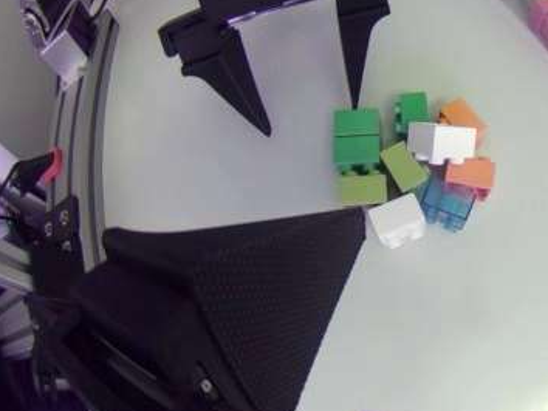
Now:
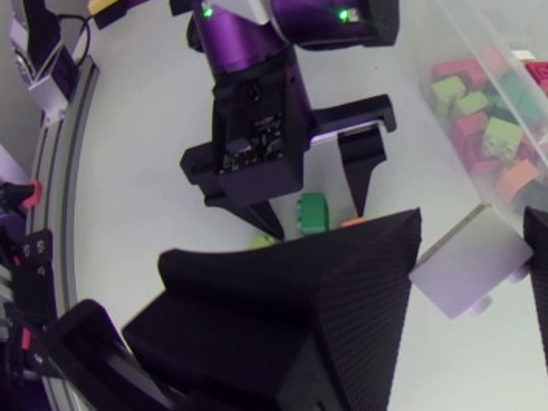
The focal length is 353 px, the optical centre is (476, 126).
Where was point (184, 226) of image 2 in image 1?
[244, 147]
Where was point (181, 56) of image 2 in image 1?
out of view
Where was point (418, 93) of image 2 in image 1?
out of view
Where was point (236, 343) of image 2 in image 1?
on the gripper
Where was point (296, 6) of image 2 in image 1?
out of view
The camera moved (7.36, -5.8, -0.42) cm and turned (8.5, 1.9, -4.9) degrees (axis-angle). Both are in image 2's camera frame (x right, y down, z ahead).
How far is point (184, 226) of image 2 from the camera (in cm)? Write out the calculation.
In image 1: (244, 147)
Lens distortion: too large to triangulate
Depth by eye ≈ 23.5 cm
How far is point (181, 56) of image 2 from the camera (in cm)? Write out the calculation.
In image 1: out of view, so can't triangulate
Depth by eye ≈ 34.2 cm
